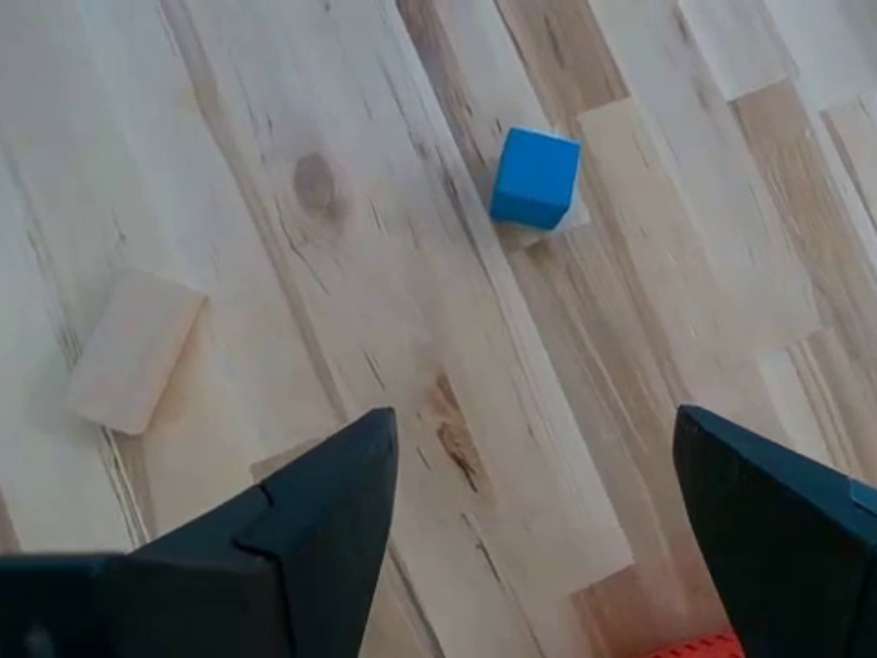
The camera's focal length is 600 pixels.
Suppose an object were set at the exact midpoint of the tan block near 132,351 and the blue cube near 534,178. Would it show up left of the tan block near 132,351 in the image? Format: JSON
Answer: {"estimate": "no"}
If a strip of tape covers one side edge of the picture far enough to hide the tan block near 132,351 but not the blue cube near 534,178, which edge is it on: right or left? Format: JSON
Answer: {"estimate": "left"}
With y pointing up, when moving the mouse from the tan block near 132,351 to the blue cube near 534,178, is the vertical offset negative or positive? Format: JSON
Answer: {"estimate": "positive"}
